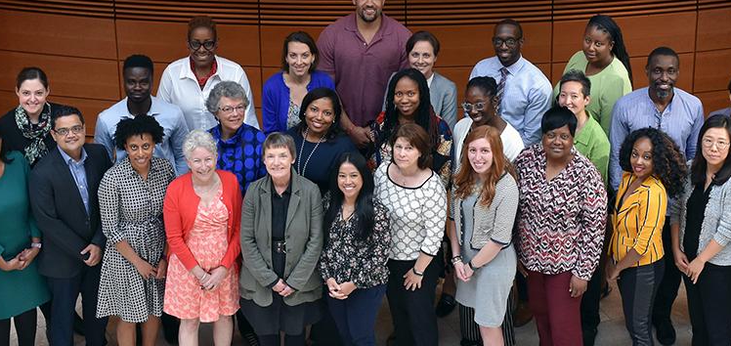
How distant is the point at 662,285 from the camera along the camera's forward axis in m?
7.38

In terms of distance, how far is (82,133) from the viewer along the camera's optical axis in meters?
6.49

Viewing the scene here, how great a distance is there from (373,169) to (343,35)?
1.05m

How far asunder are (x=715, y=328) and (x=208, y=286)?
2.78m

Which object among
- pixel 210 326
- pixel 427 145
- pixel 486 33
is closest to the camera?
pixel 427 145

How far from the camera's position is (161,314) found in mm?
6837

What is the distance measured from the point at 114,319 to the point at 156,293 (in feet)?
3.92

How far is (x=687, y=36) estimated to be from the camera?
9.95 m

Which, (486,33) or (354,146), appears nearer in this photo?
(354,146)

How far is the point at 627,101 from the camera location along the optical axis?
712cm

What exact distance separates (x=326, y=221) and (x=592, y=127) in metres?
1.65

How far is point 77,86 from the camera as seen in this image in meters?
9.92

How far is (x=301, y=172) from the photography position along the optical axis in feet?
22.2

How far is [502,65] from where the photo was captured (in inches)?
293

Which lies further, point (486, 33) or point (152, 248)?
point (486, 33)

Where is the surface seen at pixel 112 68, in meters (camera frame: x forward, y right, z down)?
(9.83, -2.04, -0.84)

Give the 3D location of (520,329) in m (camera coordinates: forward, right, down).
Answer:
(7.60, 0.97, 0.98)

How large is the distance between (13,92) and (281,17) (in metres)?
2.33

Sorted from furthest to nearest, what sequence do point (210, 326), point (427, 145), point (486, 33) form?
point (486, 33) → point (210, 326) → point (427, 145)

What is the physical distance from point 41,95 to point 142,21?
3070 millimetres

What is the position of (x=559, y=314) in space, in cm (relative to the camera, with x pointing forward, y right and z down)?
(660, 105, 77)

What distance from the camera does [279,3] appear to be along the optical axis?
31.5 ft

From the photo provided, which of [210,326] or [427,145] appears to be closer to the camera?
[427,145]
